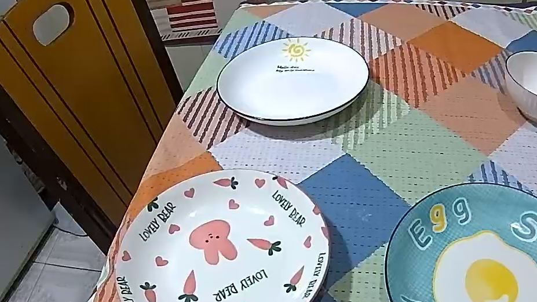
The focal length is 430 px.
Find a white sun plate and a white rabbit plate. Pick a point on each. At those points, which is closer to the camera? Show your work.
White sun plate: at (293, 79), depth ≈ 58.7 cm
White rabbit plate: at (223, 259), depth ≈ 40.6 cm
Comparison: 40.6 < 58.7
Closer to the camera: white rabbit plate
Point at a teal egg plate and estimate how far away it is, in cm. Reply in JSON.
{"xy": [489, 266], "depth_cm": 36.5}
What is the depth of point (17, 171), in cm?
131.5
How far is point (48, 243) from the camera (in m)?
1.457
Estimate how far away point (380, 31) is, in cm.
66.3
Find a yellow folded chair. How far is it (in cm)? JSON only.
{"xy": [70, 95], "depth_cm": 61.3}
